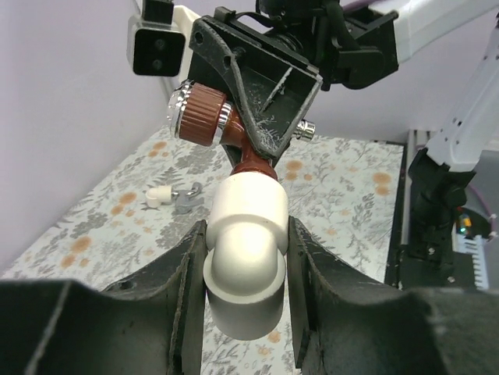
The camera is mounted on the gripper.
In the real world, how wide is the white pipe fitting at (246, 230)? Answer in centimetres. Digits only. 3.0
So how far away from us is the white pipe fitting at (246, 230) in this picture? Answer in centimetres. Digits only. 12.2
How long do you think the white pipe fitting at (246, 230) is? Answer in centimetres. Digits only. 7.0
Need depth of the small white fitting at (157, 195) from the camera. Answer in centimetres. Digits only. 67.6
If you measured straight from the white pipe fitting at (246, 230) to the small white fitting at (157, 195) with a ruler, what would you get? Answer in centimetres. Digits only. 59.4
